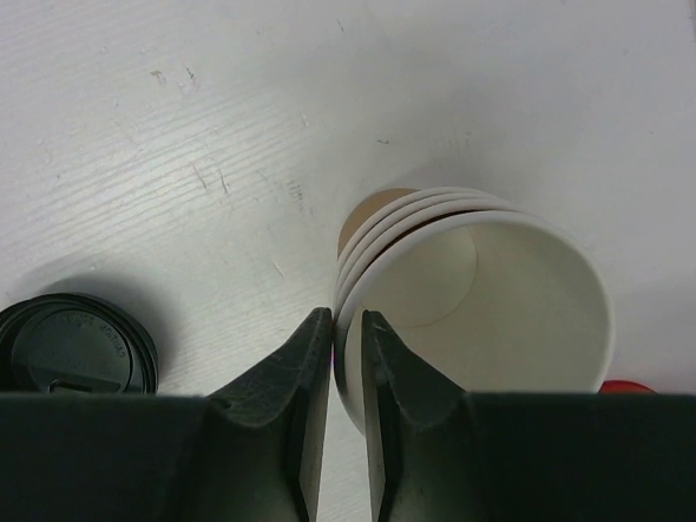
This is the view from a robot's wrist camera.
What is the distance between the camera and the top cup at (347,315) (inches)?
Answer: 5.4 in
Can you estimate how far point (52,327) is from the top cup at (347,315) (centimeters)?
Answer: 19.4 cm
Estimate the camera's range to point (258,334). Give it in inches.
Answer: 10.8 in
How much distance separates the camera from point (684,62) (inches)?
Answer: 9.9 in
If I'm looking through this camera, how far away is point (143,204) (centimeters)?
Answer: 24.8 cm
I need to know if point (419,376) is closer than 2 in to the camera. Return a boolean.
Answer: false
